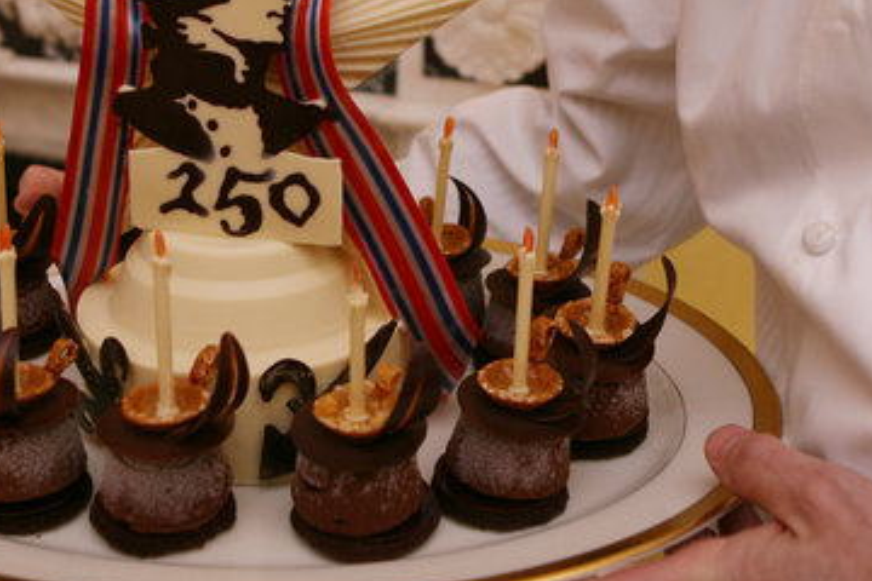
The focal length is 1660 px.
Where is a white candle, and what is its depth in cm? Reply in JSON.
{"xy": [163, 328], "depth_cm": 64.6}
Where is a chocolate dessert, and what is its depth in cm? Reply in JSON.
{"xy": [366, 466], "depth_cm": 63.6}
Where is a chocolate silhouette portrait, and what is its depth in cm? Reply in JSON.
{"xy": [209, 27], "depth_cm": 71.3}
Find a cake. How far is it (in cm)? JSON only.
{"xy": [243, 117], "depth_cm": 72.7}
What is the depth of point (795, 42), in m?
0.735
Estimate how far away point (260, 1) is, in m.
0.703
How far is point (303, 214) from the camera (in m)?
0.732
